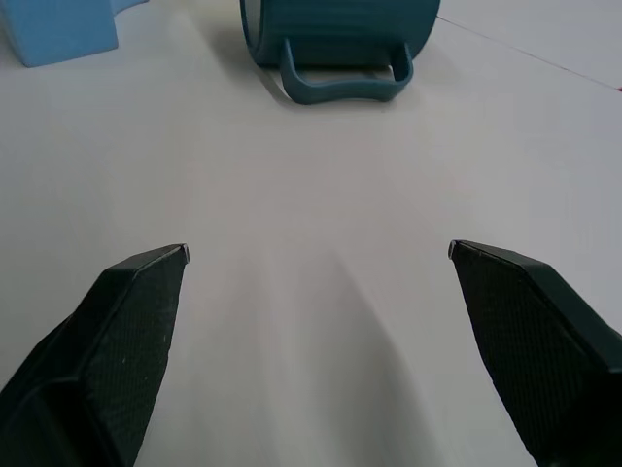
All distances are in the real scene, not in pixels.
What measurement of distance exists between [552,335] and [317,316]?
84 millimetres

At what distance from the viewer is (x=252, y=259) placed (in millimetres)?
148

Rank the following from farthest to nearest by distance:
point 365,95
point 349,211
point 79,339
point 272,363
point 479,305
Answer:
point 365,95, point 349,211, point 272,363, point 479,305, point 79,339

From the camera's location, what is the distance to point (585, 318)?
61 millimetres

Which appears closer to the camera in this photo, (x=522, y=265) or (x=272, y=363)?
(x=522, y=265)

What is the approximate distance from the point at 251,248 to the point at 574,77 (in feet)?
1.06

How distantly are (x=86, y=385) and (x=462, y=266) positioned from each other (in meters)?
0.08

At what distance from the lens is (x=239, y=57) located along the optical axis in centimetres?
25.7

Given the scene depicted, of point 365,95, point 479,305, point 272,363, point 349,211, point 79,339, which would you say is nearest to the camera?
point 79,339

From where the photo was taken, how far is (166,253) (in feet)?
0.30

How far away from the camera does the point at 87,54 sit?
8.96 inches

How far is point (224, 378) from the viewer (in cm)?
11.7

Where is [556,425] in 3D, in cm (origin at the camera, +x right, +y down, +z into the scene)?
(4.1, 3.2, 6.3)

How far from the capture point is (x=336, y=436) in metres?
0.11

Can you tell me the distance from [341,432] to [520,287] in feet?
0.24

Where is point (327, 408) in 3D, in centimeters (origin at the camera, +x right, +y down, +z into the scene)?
(0.7, 5.4, 11.8)

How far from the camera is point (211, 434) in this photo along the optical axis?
107 millimetres

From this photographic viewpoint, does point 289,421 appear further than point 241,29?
No

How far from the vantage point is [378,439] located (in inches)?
4.47

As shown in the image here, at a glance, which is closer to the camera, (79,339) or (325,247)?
(79,339)

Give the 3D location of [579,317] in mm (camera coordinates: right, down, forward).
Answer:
(44, 14, 61)
